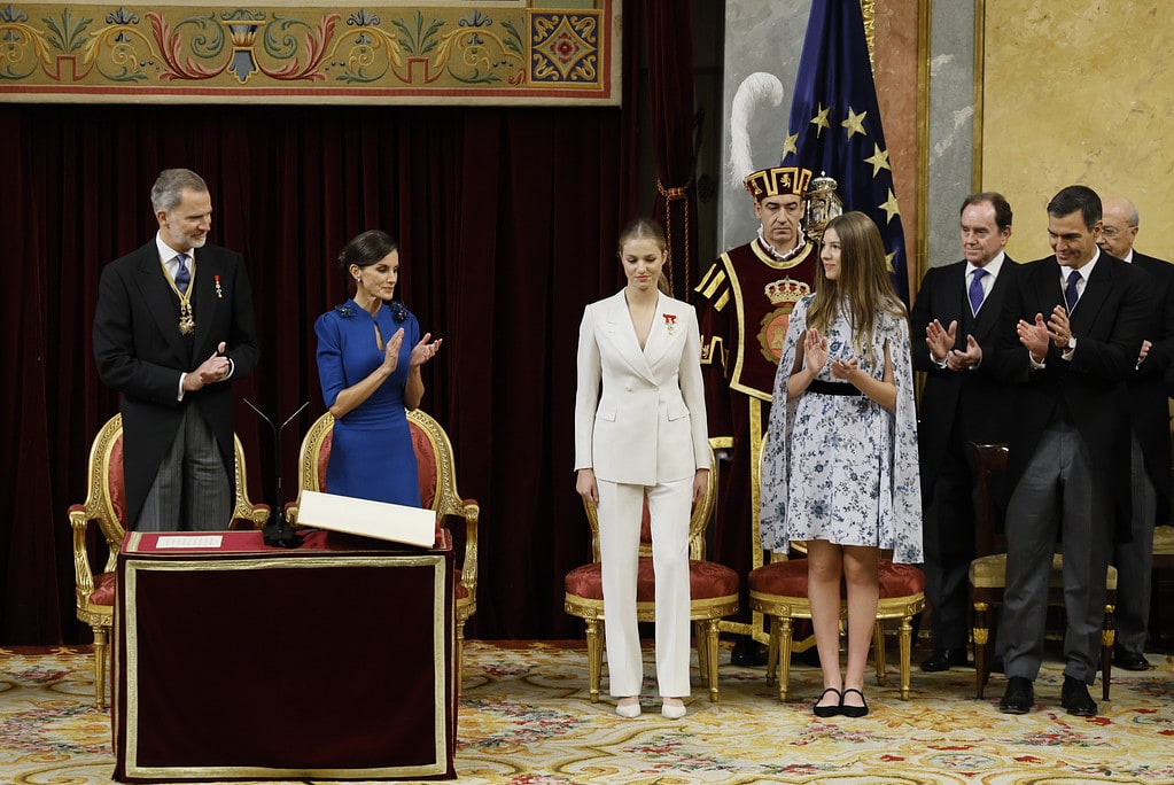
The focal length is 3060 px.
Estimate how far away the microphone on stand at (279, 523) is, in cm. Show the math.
Edge pixels: (304, 401), (294, 548)
Actual span: about 39.2 cm
Span in pixels = sqrt((304 - 294)^2 + (548 - 401)^2) = 147 px
Distance = focal length * actual span / span in pixels = 3060 * 39.2 / 147 = 816.0 cm
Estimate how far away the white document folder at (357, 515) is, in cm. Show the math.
Edge pixels: (297, 505), (436, 529)
Actual span: about 37.1 cm
Span in pixels = sqrt((436 - 297)^2 + (529 - 505)^2) = 141 px
Distance = focal length * actual span / span in pixels = 3060 * 37.1 / 141 = 805.1 cm
